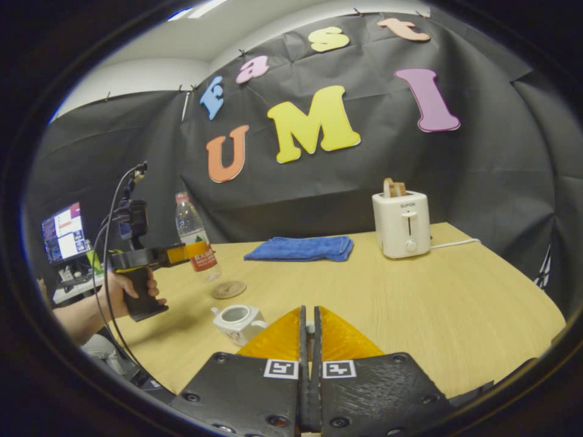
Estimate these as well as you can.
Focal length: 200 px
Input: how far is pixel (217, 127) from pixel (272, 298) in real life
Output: 43.1 in
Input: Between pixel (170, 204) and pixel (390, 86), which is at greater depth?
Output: pixel (170, 204)
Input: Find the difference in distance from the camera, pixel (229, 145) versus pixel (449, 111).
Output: 23.1 in
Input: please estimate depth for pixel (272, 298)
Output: 14.6 in
